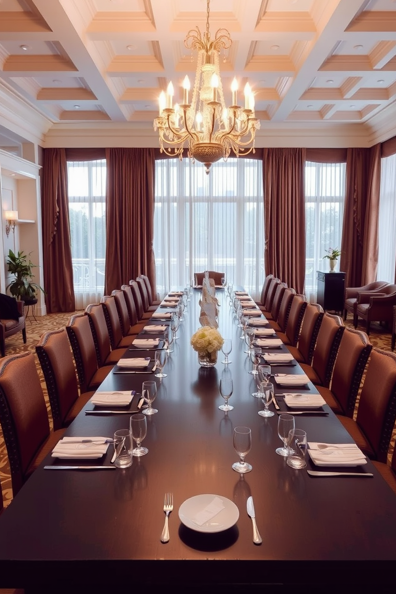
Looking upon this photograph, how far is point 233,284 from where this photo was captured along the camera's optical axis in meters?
7.96

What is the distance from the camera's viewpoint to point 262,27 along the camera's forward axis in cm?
405

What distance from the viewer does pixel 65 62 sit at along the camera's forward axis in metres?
4.85

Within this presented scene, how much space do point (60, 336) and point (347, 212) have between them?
662 cm

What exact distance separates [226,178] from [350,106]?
244cm

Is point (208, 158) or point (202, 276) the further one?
point (202, 276)

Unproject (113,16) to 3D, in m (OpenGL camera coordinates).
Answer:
(-0.83, 2.75, -4.05)

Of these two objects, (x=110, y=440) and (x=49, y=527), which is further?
(x=110, y=440)

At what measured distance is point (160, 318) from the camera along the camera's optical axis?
3965 millimetres

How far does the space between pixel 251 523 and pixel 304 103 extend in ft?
21.2

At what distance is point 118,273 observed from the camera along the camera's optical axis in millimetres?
7904

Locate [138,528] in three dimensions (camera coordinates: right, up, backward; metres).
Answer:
(-0.15, -0.60, -1.12)

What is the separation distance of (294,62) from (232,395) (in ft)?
14.9

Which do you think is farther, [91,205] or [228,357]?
[91,205]

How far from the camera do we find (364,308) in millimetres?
6354

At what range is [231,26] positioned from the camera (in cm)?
412

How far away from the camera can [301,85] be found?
209 inches

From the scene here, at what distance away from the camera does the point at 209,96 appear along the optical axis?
3.35 metres

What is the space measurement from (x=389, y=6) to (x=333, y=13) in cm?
67

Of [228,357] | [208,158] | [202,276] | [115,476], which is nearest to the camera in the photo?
[115,476]

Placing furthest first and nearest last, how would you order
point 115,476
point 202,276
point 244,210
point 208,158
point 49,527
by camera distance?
point 244,210 → point 202,276 → point 208,158 → point 115,476 → point 49,527

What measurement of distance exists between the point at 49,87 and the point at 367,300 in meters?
5.78

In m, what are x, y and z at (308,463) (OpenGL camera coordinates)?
(0.38, -0.57, -1.45)
